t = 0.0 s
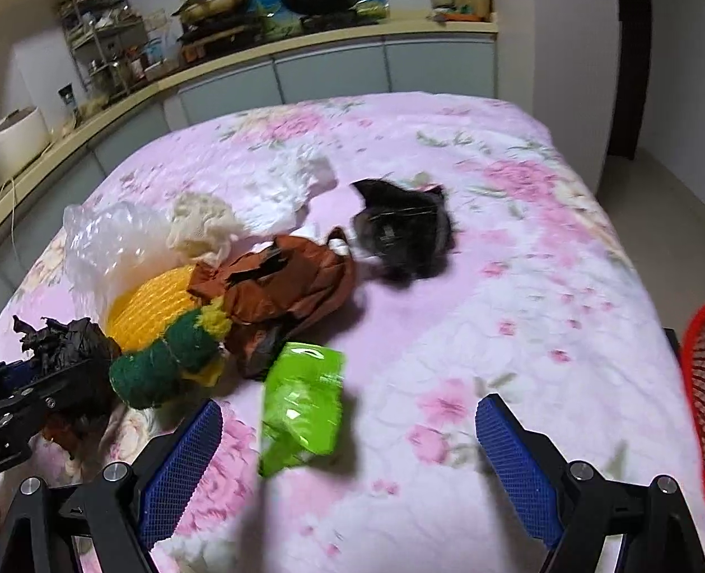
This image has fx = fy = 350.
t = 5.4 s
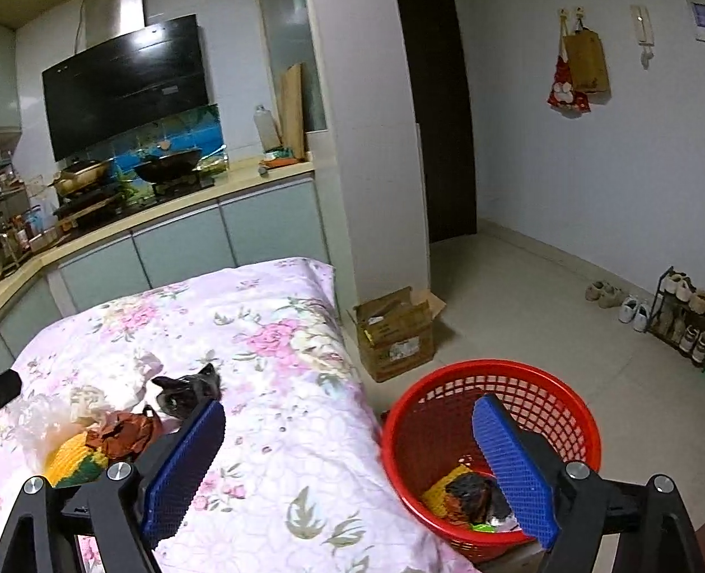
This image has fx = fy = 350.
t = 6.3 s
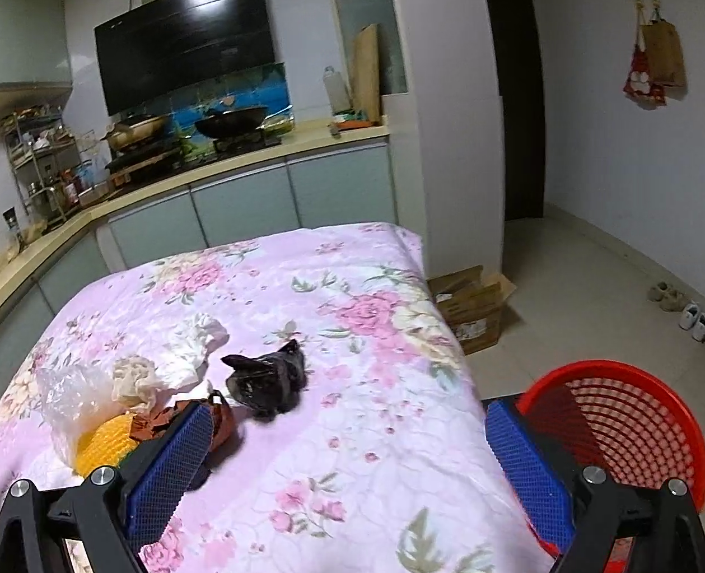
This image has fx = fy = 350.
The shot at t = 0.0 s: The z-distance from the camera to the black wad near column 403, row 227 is 18 centimetres.
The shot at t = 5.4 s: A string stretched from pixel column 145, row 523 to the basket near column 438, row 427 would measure 36 centimetres.
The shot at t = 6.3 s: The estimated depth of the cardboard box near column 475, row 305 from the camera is 112 centimetres.
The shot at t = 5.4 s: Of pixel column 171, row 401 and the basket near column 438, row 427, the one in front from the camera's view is pixel column 171, row 401.
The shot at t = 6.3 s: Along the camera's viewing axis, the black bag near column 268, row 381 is 26 centimetres out.
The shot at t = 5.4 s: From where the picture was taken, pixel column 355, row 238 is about 119 centimetres away.
